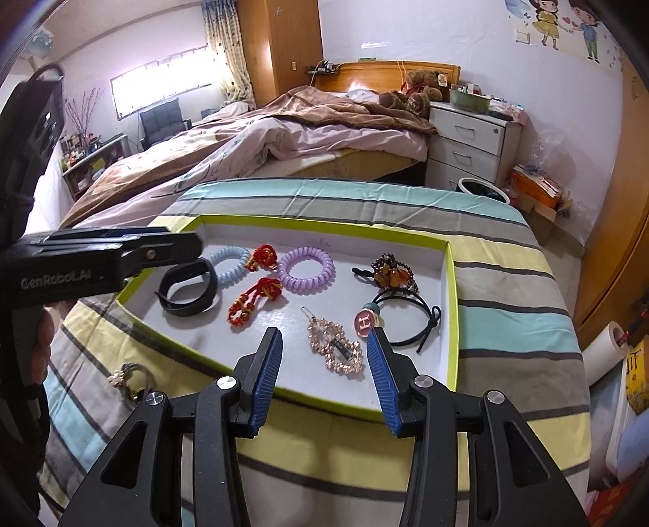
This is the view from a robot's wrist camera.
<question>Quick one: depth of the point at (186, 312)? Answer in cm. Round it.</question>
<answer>It's 19cm away.</answer>
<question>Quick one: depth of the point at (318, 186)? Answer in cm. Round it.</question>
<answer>It's 36cm away.</answer>
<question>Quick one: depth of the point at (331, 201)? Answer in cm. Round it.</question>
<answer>It's 33cm away.</answer>
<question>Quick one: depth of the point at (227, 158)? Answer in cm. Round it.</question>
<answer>It's 64cm away.</answer>
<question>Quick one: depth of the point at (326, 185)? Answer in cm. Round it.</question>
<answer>It's 36cm away.</answer>
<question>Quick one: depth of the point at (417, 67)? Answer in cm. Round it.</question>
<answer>It's 114cm away.</answer>
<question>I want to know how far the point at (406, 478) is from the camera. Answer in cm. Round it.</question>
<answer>10cm or so.</answer>
